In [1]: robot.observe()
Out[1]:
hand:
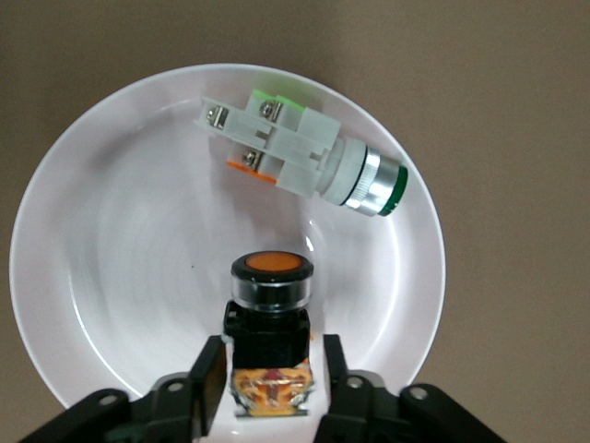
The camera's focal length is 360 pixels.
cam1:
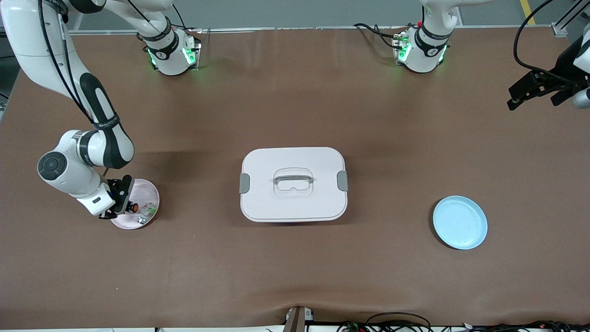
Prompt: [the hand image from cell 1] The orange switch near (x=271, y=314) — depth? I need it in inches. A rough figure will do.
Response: 6 in.

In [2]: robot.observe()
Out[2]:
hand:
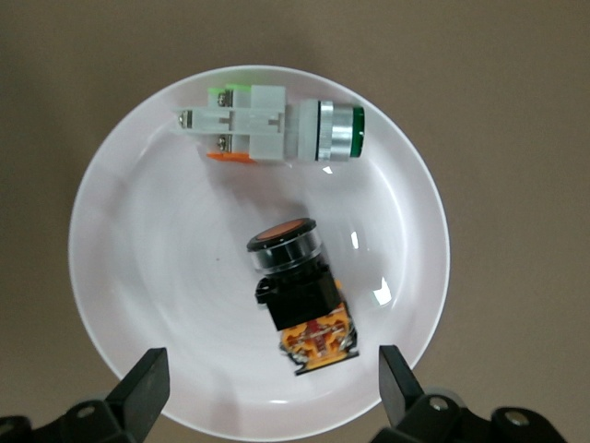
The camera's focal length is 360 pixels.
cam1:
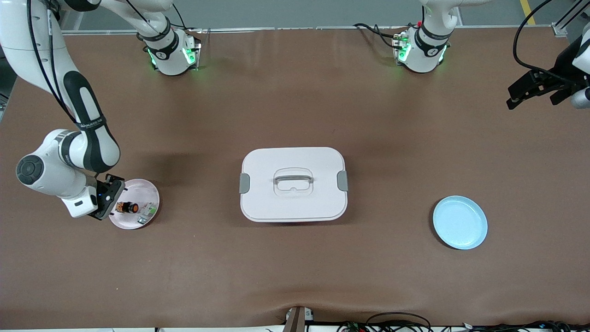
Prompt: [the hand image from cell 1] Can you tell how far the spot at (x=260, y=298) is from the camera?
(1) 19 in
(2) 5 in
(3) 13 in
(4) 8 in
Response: 2

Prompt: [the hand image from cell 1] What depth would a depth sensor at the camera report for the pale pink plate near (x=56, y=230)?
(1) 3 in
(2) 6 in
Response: 2

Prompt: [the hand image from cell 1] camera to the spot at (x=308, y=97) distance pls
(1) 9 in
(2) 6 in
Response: 2

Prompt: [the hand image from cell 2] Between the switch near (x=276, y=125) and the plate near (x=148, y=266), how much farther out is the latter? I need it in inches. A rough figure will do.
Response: 2 in.

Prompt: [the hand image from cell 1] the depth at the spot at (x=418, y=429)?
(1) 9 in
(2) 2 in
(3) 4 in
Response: 3

